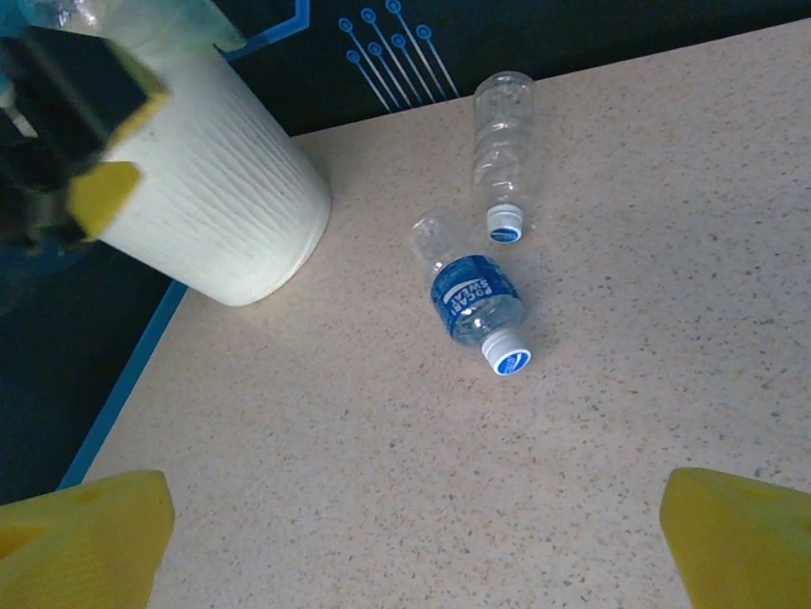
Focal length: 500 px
In the real world, how wide is the bottle at (477, 303)? I need it in mm. Digits only.
60
what depth is the bottle at (477, 303) at
I need it in mm. Digits only.
368
